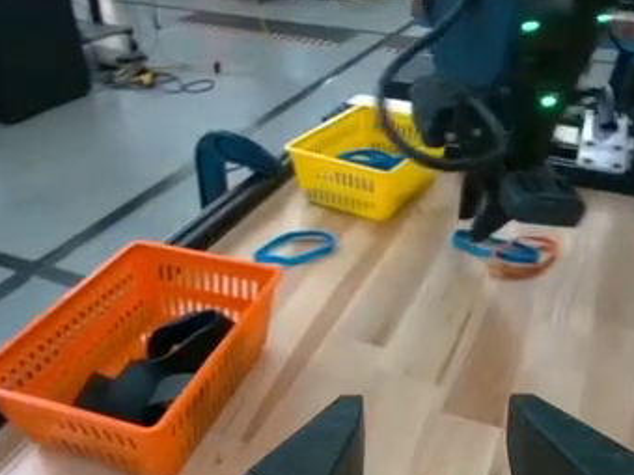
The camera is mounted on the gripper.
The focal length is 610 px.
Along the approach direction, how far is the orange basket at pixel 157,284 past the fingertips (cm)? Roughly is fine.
Something like 31 cm.
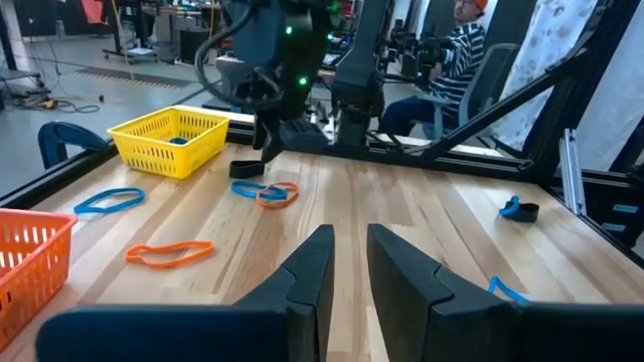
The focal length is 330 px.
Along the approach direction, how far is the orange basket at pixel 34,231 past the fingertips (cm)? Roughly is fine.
Something like 13 cm.
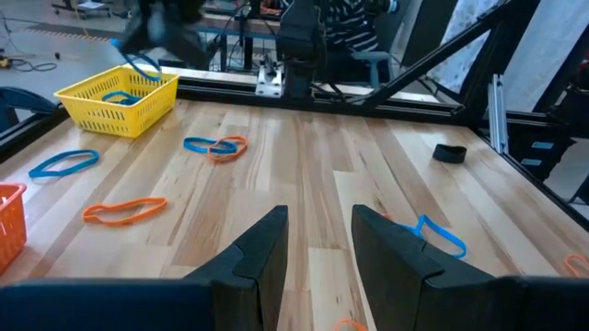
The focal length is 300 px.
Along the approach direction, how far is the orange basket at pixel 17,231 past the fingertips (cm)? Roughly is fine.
Something like 12 cm.
